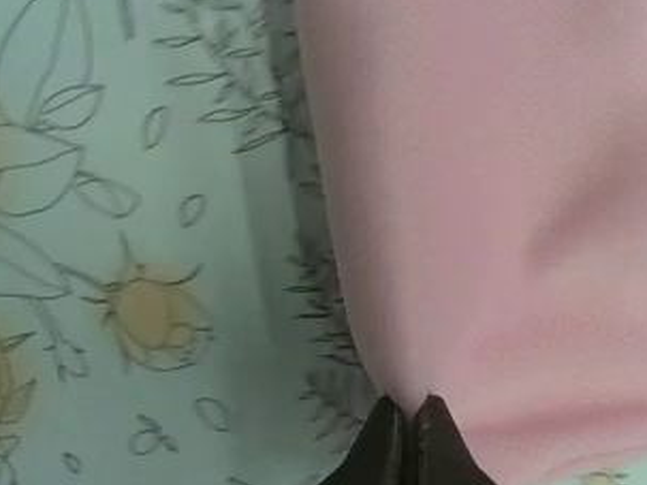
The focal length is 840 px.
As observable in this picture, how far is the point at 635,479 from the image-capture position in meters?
0.180

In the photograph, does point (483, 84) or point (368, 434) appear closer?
point (368, 434)

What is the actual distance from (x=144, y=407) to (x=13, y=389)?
2.3 centimetres

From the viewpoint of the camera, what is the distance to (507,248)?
161 millimetres

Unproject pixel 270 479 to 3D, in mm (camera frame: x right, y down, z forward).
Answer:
(-10, 47, 167)

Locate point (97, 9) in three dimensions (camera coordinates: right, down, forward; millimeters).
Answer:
(-37, -38, 145)

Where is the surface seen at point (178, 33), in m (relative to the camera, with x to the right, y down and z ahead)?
(-0.024, -0.035, 0.148)

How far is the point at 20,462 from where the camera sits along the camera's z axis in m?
0.159

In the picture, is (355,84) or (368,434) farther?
(355,84)

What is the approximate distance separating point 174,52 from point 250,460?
77 millimetres

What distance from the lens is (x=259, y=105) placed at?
0.152m

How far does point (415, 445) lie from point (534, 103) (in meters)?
0.072

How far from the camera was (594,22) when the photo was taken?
0.156 metres

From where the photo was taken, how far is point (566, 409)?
6.60 inches

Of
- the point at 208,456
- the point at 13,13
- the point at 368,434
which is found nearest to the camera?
the point at 368,434

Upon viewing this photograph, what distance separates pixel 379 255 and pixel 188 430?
0.163ft

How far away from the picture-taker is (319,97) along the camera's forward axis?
15.0 centimetres

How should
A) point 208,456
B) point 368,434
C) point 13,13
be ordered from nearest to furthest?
point 368,434 → point 13,13 → point 208,456

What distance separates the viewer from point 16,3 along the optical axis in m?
0.143

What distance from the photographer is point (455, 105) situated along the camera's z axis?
154 millimetres

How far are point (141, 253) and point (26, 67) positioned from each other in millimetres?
36

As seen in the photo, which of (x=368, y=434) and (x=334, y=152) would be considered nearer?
(x=368, y=434)

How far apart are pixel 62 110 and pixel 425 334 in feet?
0.245
